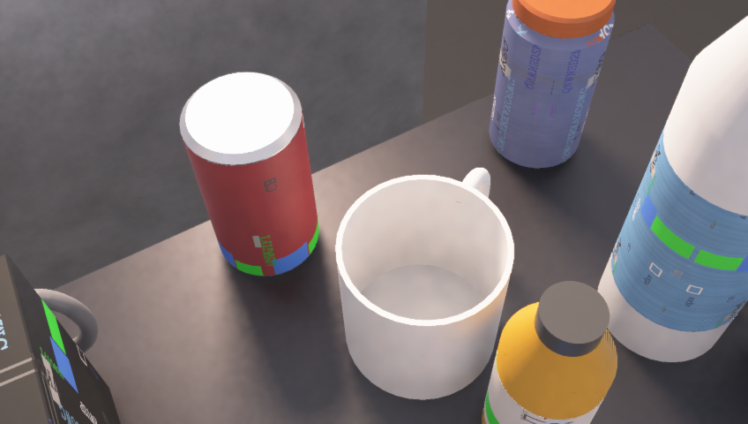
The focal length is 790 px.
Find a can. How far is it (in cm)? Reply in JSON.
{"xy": [253, 170], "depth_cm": 41.6}
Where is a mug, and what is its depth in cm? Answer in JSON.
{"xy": [426, 276], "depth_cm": 50.0}
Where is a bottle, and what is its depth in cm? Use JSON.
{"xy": [553, 359], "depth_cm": 34.6}
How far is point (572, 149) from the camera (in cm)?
54.4
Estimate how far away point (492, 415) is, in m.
0.41
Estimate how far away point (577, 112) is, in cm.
50.6
